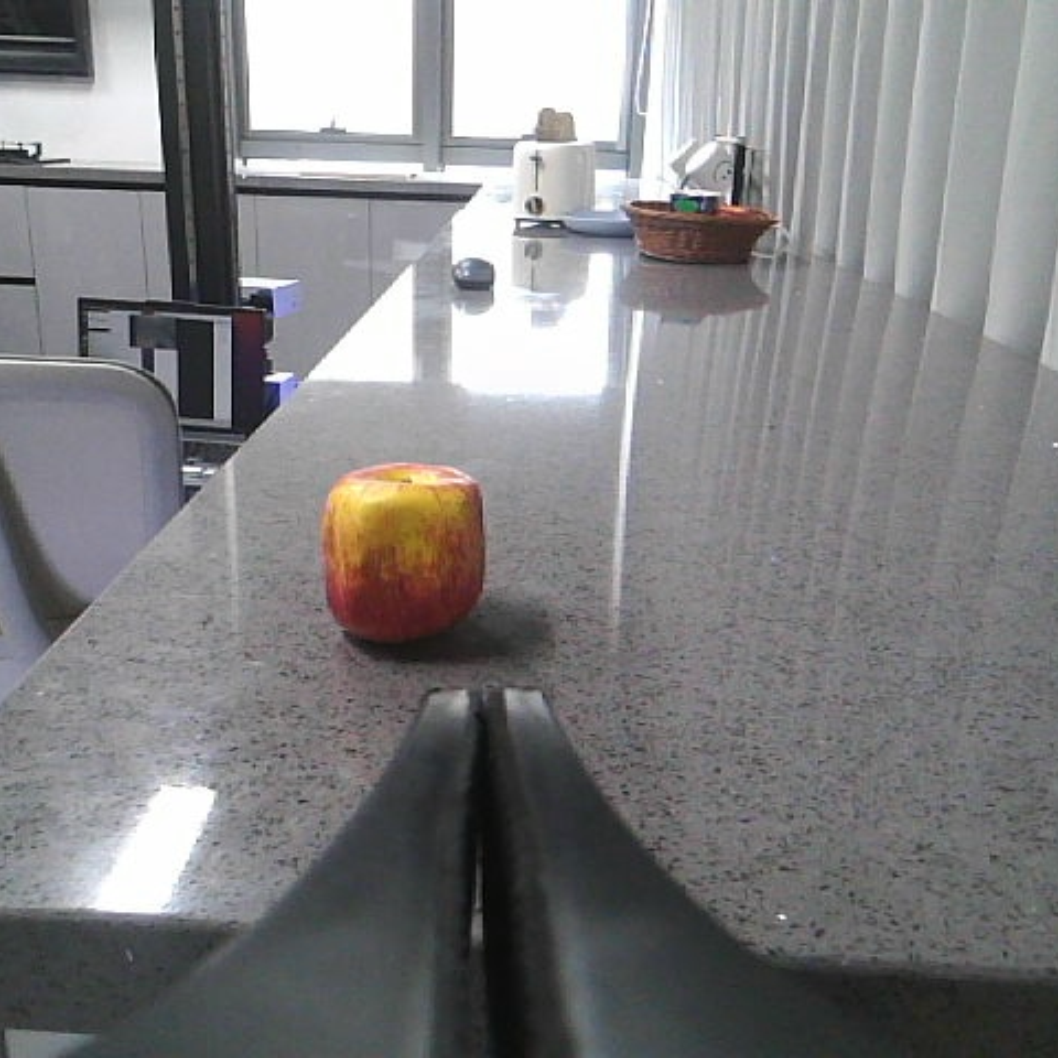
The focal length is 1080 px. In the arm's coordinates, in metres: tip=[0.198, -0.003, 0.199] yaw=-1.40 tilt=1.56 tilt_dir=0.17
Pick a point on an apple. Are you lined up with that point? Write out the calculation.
Apple: pixel (406, 554)
Spot straight below the gripper: below the picture
Error right in the picture ~ -0.028 m
Error up in the picture ~ 0.281 m
Picture right, in the arm's axes = (cos(yaw), sin(yaw)) = (cos(-1.40), sin(-1.40)) = (0.170, -0.985)
Picture up, in the arm's axes = (-sin(yaw), cos(yaw)) = (0.985, 0.170)
Move = error right * picture right + error up * picture up = -0.028 * (0.170, -0.985) + 0.281 * (0.985, 0.170) = (0.272, 0.075) m
Target = tip + move = (0.198, -0.003) + (0.272, 0.075) = (0.470, 0.072) m
Length of the move = sqrt(0.272**2 + 0.075**2) = 0.282 m
Lined up (within 0.02 m)? 0.282 >= 0.02, so no
